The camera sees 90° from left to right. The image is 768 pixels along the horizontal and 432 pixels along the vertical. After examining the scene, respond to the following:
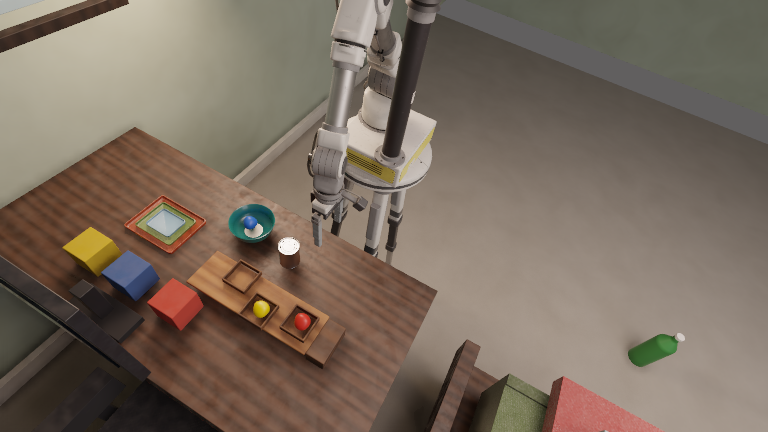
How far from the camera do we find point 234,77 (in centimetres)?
192.9

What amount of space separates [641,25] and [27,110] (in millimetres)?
4913

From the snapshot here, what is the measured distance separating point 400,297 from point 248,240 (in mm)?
530

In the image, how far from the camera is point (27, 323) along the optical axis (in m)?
1.525

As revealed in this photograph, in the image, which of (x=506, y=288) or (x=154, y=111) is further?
(x=506, y=288)

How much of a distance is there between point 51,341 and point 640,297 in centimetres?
303.3

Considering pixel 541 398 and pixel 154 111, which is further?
pixel 154 111

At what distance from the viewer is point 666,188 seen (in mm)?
2985

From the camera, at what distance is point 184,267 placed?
47.82 inches

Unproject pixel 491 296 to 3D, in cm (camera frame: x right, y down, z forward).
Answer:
(60.7, 45.5, 216.9)

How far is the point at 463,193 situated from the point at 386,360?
1690mm

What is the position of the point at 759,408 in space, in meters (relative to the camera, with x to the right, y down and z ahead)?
(1.959, 1.004, 2.002)

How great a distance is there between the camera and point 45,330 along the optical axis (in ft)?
5.306

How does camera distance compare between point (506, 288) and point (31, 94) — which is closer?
point (31, 94)

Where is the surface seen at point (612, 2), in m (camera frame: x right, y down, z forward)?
(2.332, -2.178, 3.916)

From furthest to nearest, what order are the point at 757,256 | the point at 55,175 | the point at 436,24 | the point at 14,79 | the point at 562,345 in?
the point at 436,24 → the point at 757,256 → the point at 562,345 → the point at 55,175 → the point at 14,79

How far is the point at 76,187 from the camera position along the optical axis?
4.376ft

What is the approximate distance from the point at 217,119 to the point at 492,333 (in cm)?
181.1

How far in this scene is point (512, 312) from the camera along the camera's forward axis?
2.127 meters

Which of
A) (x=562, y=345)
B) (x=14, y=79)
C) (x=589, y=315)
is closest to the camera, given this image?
(x=14, y=79)

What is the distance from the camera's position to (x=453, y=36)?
3971mm

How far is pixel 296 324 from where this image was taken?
1077 mm

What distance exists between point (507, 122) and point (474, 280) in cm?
159.7
